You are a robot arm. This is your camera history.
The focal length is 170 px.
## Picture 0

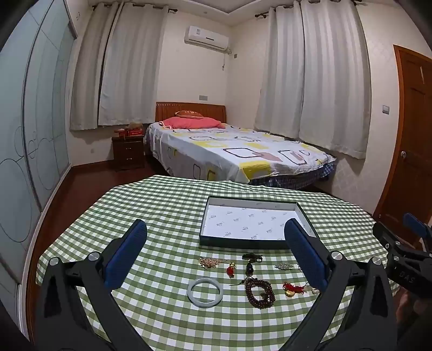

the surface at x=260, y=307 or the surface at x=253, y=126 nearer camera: the surface at x=260, y=307
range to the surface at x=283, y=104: 192 cm
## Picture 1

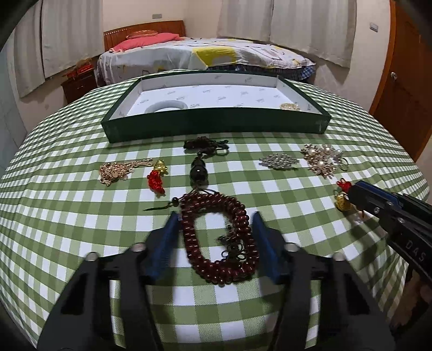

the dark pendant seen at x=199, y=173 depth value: 14 cm
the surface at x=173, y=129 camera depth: 19 cm
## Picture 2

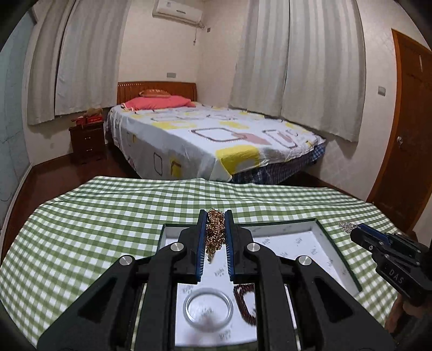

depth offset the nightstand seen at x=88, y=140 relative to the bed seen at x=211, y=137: 79 cm
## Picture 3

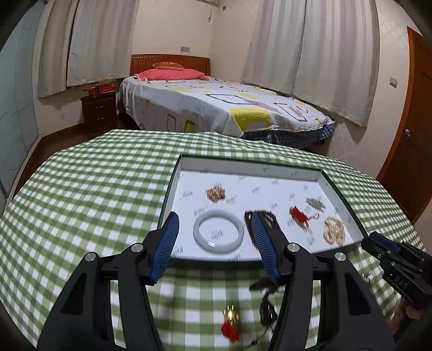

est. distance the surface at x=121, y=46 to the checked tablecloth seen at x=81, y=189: 224 cm
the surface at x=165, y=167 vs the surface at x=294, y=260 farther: the surface at x=165, y=167
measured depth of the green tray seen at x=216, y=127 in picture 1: 20 cm
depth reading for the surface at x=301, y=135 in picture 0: 185 cm
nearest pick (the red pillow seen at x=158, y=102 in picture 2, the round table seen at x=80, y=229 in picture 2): the round table
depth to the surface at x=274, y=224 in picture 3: 23 cm
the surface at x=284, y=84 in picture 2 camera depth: 154 cm
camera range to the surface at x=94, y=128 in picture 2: 148 cm
